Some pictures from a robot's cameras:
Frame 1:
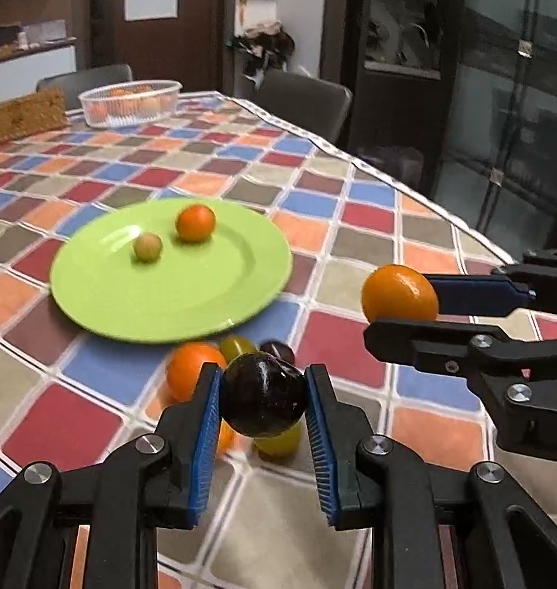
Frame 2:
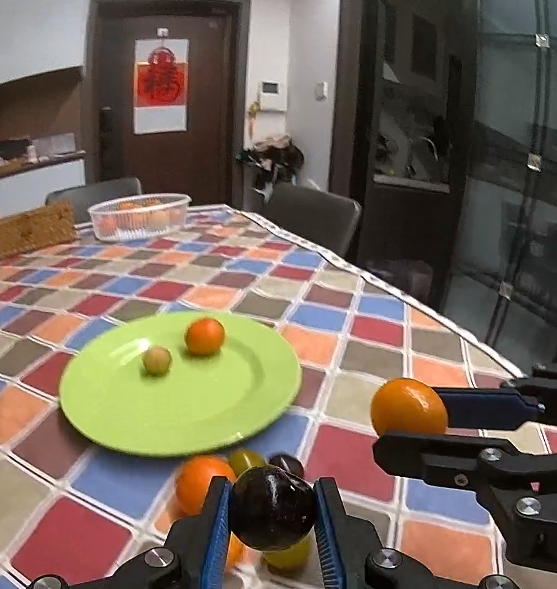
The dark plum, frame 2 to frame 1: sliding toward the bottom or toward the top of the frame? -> Toward the top.
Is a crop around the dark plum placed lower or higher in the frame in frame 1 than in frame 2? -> Higher.
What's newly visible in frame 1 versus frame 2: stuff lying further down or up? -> Down.
